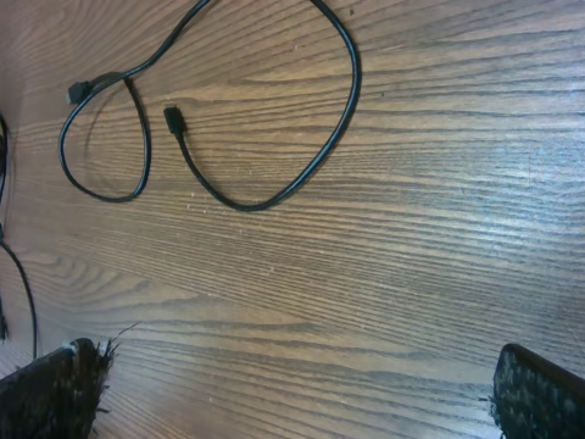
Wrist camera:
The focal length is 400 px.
Query: Please tell me the depth of the surface at <157, 266> as seen from the camera.
(1) 161.7 cm (2) 346.5 cm (3) 75.5 cm (4) 35.2 cm
Result: 4
Query: How far away from the viewer does the surface at <390, 31> sit?
(1) 13.9 cm (2) 21.6 cm
Result: 2
Query: How far from the surface at <145, 76> is the surface at <390, 31>?
(1) 197.7 cm (2) 23.4 cm (3) 97.1 cm (4) 47.7 cm
Result: 2
Query: Figure out whether the surface at <274, 50> or the surface at <145, 76> is nearer the camera.
(1) the surface at <274, 50> (2) the surface at <145, 76>
Result: 1
Query: Need to know if the surface at <471, 281> is further from the camera than the surface at <79, 270>.
(1) Yes (2) No
Result: 2
Query: Camera distance of the surface at <102, 39>?
(1) 40.1 cm (2) 84.5 cm
Result: 1
